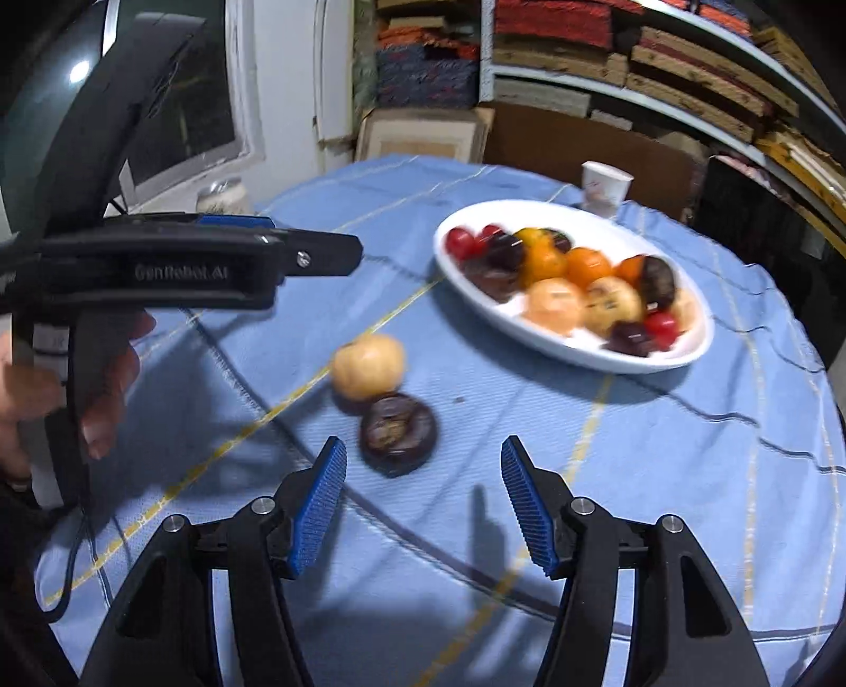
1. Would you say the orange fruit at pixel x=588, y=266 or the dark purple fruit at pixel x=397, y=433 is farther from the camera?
the orange fruit
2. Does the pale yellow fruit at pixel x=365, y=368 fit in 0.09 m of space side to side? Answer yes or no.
yes
